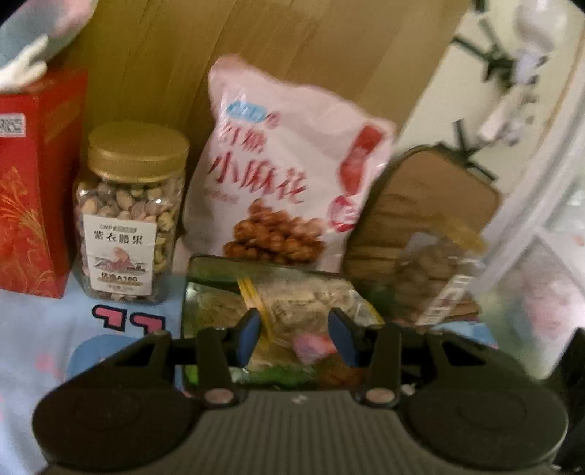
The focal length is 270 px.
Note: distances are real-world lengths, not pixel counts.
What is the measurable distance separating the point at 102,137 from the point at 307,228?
8.41 inches

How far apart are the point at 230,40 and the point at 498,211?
0.651 m

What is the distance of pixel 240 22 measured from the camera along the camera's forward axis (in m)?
0.188

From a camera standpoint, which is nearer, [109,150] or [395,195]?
[109,150]

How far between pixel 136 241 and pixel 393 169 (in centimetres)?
34.0

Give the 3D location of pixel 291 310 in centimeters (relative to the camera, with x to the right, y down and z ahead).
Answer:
(-0.6, 4.6, 21.1)

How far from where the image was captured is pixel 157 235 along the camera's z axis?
19.7 cm

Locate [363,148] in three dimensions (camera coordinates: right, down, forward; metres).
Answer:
(0.076, -0.123, 0.302)

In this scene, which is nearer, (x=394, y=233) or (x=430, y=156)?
(x=430, y=156)

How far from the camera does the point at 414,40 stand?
236 mm

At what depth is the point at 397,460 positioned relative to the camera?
39 mm

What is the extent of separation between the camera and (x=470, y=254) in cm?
29.9

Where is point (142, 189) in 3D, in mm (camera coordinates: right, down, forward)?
(-118, -47, 176)

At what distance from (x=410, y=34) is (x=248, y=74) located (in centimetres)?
20.4

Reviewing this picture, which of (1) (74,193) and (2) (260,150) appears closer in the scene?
(1) (74,193)

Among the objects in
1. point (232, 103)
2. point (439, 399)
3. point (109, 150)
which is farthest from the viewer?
point (232, 103)

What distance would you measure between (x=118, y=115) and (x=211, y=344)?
264 millimetres

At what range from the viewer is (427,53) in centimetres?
25.1

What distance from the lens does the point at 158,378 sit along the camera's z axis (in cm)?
6.3

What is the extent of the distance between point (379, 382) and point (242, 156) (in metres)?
0.220

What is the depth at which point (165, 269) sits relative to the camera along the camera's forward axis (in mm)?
229

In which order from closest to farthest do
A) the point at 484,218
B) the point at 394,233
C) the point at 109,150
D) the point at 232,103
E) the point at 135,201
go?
the point at 109,150, the point at 135,201, the point at 232,103, the point at 394,233, the point at 484,218

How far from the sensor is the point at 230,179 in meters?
0.241
